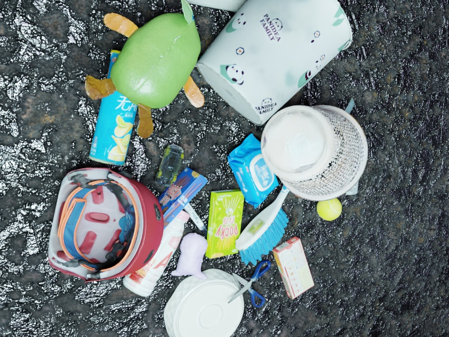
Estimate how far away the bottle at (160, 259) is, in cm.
93.4
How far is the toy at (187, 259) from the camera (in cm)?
98.4
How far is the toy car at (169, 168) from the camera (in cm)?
91.9
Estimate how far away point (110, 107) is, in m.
0.793
